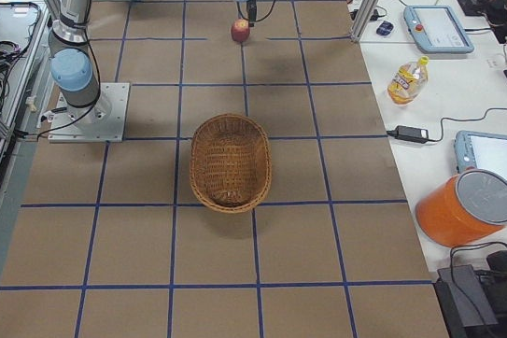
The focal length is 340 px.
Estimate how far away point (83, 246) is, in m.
1.00
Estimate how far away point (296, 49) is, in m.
1.39
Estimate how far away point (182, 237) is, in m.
1.01
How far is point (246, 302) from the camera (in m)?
0.92
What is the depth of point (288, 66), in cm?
134.2
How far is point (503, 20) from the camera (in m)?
1.71
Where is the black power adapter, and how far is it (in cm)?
(415, 134), 125.4 cm
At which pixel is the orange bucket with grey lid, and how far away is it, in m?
(463, 208), 0.919 m
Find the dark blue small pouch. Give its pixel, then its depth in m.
(384, 30), 1.517 m
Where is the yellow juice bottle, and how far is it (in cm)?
(411, 77), 124.8 cm
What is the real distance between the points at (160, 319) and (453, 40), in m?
1.59
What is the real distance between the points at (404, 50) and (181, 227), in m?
1.23
